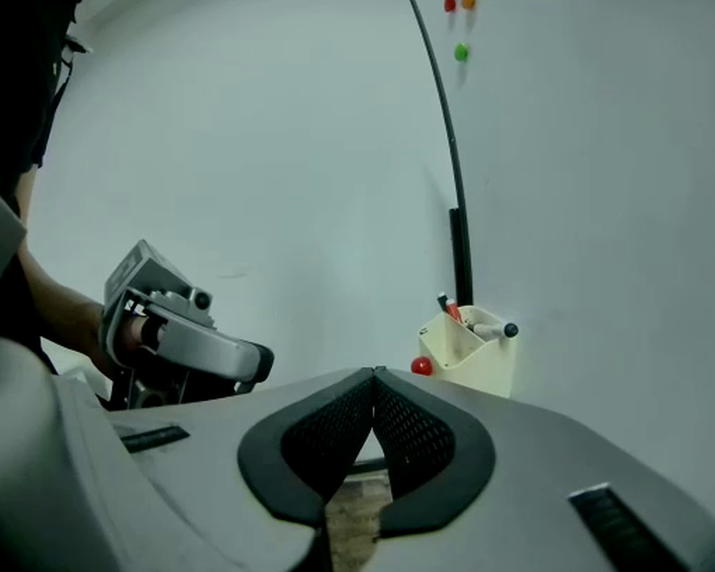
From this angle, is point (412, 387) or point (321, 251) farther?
point (321, 251)

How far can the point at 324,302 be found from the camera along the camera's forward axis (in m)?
0.771

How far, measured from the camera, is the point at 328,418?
7.6 centimetres

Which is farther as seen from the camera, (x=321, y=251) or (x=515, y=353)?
(x=321, y=251)

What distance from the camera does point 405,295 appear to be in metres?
0.779

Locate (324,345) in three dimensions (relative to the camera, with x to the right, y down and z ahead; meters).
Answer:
(-0.125, 0.226, 0.799)

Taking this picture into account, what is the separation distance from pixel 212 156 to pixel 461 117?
891mm

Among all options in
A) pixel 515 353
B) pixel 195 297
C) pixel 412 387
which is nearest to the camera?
pixel 412 387

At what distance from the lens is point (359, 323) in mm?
789

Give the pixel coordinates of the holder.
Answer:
(468, 353)

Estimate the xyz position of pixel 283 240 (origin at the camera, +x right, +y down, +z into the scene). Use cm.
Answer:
(-26.4, -15.8, 73.0)

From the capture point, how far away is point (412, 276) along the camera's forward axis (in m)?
0.769

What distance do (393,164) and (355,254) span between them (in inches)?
14.40

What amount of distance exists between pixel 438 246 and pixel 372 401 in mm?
744

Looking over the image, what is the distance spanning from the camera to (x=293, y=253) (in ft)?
2.422

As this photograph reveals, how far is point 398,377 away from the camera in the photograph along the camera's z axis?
0.314 feet

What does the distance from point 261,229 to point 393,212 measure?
482 millimetres

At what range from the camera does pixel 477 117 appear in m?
0.204
